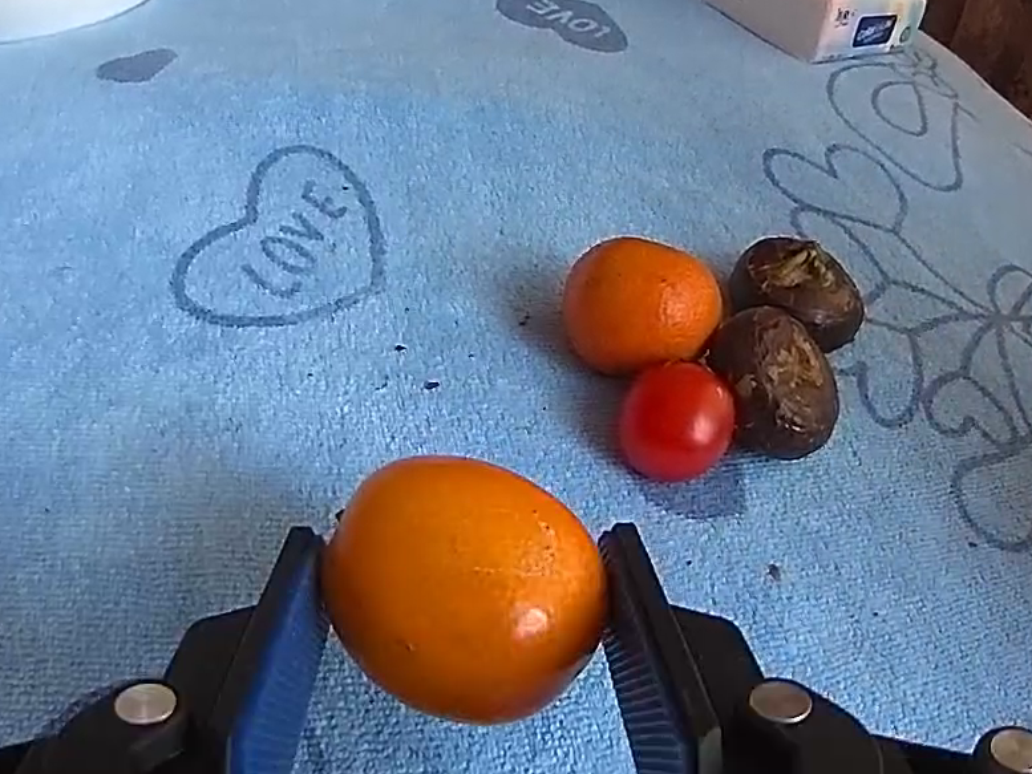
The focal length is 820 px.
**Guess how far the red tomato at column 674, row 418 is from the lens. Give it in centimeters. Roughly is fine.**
Roughly 18 centimeters from the viewpoint.

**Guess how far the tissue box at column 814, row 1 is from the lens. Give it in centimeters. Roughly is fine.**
Roughly 40 centimeters from the viewpoint.

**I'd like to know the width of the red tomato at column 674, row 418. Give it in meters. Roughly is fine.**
Best guess: 0.03 meters.

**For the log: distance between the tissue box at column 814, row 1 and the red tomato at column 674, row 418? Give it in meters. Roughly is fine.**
It comes to 0.34 meters.

